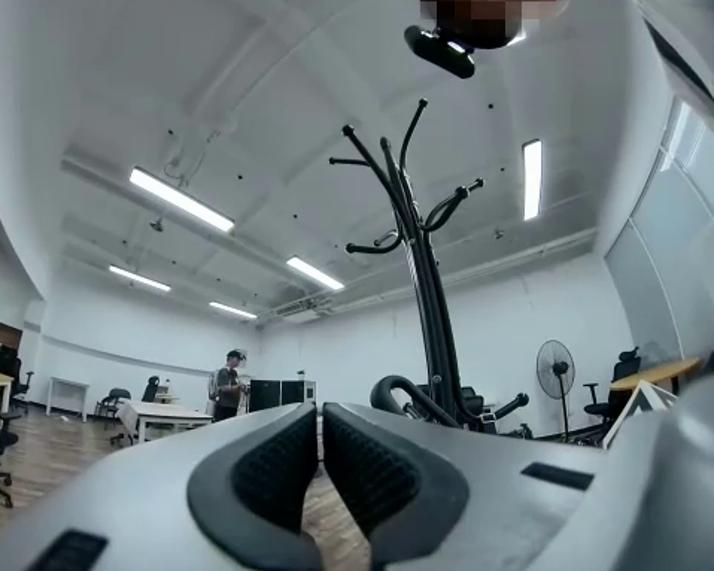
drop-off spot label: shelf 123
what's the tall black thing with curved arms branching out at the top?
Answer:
a coat rack
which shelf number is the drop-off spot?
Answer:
the drop-off spot is shelf 123.
Let me know the depth of the surface at [142, 170]. Round it. Write numbers in words.
Answer:
One hundred forty-one centimetres.
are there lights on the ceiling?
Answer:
yes, there are several long lights on the ceiling.
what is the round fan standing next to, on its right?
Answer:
a black office chair
What's the z-distance of the coat rack at pixel [418, 284] from the camera? Round it. Write numbers in words.
Answer:
Forty centimetres.
